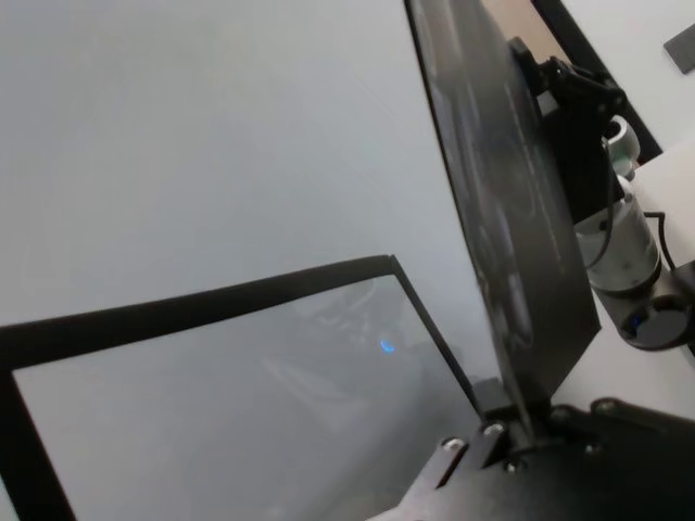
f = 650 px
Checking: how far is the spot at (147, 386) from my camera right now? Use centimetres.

It's about 25.1 cm away.

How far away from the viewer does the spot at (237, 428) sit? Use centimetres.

It's about 27.3 cm away.

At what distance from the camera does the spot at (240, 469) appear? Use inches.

About 10.3 in from the camera.

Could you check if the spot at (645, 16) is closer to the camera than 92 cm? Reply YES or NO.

NO.

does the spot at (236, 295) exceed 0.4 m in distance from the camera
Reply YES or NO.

NO.

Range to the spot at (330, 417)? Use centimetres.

I'd estimate 31.9 cm.

